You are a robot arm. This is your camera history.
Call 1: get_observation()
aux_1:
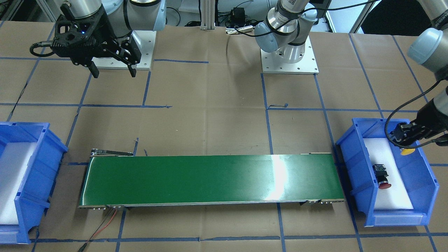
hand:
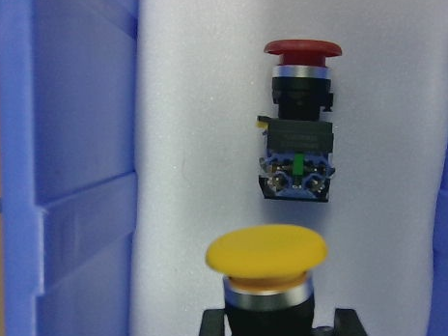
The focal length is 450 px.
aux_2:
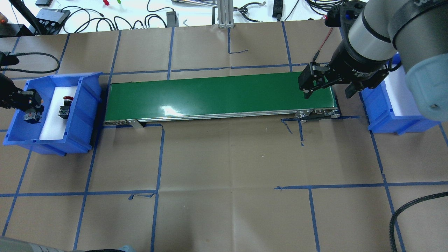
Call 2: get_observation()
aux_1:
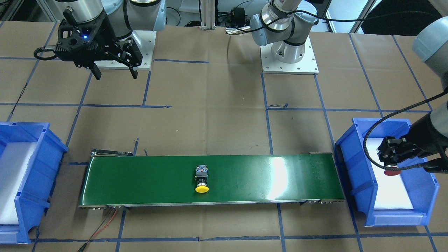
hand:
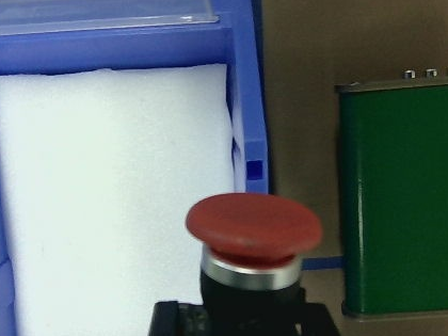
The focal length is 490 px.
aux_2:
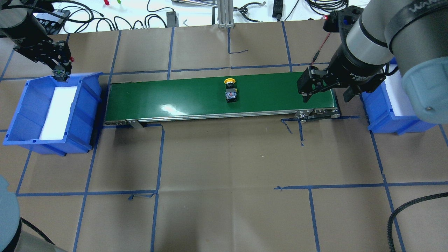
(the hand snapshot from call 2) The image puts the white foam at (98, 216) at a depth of 36.5 centimeters.
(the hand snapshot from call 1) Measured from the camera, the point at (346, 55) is 24.0 centimeters away.
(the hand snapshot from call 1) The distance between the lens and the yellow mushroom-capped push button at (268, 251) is 13.8 centimeters.
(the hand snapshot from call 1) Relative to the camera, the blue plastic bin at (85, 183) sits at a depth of 18.9 centimeters.
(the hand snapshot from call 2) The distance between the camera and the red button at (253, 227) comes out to 13.5 centimeters.
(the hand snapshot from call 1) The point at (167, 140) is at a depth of 25.0 centimeters.
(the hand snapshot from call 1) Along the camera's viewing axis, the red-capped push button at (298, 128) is 21.5 centimeters out.
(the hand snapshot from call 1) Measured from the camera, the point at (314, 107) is 21.7 centimeters away.
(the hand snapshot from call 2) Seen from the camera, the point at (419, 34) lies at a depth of 37.7 centimeters.
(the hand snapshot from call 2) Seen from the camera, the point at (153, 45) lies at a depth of 32.2 centimeters.
